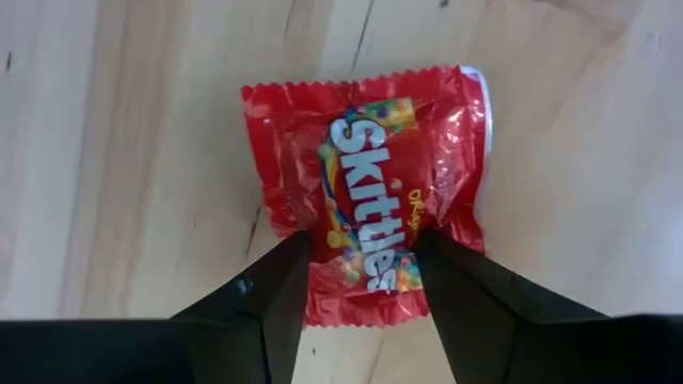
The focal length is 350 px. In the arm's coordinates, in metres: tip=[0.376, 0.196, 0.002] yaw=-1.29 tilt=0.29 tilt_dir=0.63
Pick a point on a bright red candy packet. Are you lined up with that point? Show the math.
Bright red candy packet: pixel (370, 145)
Where the gripper would land: (374, 250)
Offset right in the picture: about -0.001 m
Offset up in the picture: about 0.033 m
Picture right, in the arm's axes = (cos(yaw), sin(yaw)) = (cos(-1.29), sin(-1.29)) = (0.277, -0.961)
Picture up, in the arm's axes = (-sin(yaw), cos(yaw)) = (0.961, 0.277)
Move = offset right * picture right + offset up * picture up = -0.001 * (0.277, -0.961) + 0.033 * (0.961, 0.277) = (0.031, 0.010) m
New position = tip + move = (0.376, 0.196) + (0.031, 0.010) = (0.407, 0.206) m
Length of the move = sqrt(0.031^2 + 0.010^2) = 0.033 m
Lined up (within 0.02 m)? 0.033 >= 0.02, so no
